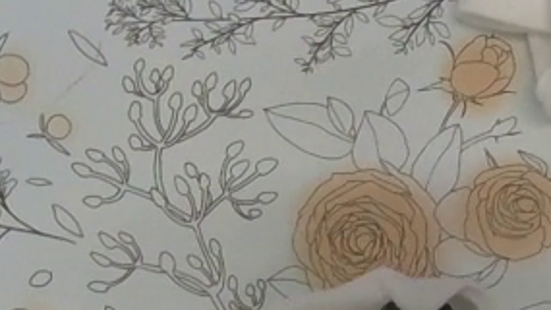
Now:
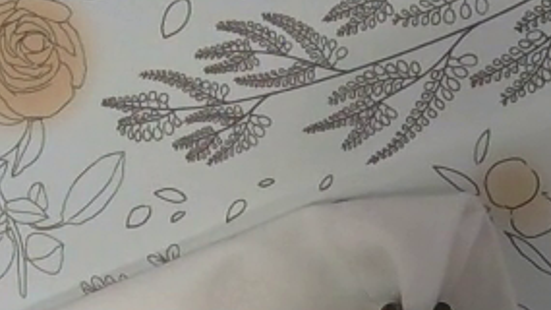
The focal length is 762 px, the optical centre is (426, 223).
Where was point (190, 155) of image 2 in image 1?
out of view
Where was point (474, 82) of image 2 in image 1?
out of view
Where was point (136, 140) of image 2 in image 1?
out of view
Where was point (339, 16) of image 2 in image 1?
out of view
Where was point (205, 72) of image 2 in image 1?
out of view
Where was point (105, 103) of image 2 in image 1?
out of view
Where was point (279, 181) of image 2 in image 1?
out of view
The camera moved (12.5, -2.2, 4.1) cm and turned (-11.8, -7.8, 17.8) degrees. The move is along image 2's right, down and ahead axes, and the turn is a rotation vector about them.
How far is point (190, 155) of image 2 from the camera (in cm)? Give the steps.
Same point in image 1: out of view, so can't triangulate
Depth: about 15.6 cm
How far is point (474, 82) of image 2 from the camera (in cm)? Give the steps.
Same point in image 1: out of view, so can't triangulate
Depth: about 14.8 cm
